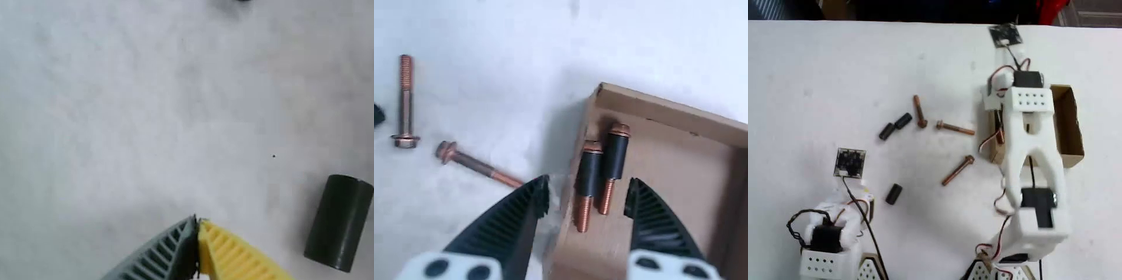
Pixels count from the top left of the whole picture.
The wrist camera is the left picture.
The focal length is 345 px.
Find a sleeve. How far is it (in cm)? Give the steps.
Pixel: (339, 223)
Edge pixels: (325, 265), (353, 177)
Apparent size = sqrt((353 - 325)**2 + (265 - 177)**2) = 92 px
Real size ~ 3.4 cm
Distance from the camera = focal length * real size / apparent size = 345 * 3.4 / 92 = 12.8 cm
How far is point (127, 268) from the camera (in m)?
0.096
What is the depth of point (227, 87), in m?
0.152
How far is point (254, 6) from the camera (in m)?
0.160
